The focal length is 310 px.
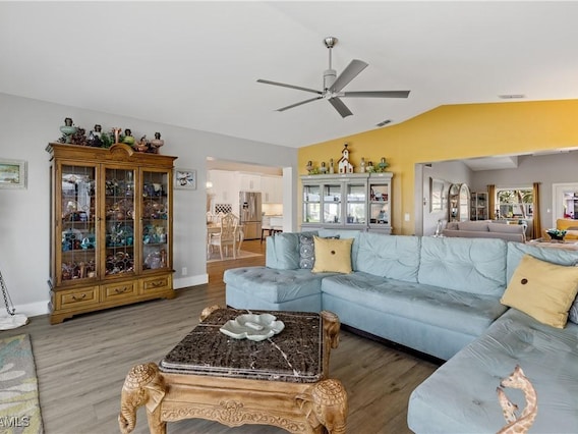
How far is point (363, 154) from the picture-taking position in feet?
20.5

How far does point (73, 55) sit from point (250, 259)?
5.56m

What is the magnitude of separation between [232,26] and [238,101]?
1.58 meters

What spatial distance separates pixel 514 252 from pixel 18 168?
210 inches

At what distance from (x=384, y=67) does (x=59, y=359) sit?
431cm

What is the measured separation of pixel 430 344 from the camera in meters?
2.58

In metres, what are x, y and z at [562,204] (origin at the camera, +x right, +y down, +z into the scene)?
(8.50, -0.39, 9.61)

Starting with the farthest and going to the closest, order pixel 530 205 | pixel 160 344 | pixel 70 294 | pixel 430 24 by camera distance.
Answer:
pixel 530 205 → pixel 70 294 → pixel 160 344 → pixel 430 24

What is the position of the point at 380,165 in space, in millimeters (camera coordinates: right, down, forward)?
(1751, -988, 5900)

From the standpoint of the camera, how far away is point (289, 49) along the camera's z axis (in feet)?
10.0

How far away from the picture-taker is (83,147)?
141 inches

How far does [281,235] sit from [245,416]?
8.78 feet

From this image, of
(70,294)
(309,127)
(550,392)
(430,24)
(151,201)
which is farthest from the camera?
(309,127)

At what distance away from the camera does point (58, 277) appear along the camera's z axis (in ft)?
11.4

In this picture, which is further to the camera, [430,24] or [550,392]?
[430,24]

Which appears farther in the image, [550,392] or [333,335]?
[333,335]

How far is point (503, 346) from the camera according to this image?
1826mm

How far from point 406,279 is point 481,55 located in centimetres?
227

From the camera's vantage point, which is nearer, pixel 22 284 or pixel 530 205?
pixel 22 284

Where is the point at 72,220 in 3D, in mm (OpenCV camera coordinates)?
(-2642, 44, 3688)

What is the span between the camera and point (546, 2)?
1912mm

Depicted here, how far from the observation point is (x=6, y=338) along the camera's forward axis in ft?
9.82

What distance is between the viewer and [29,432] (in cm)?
176
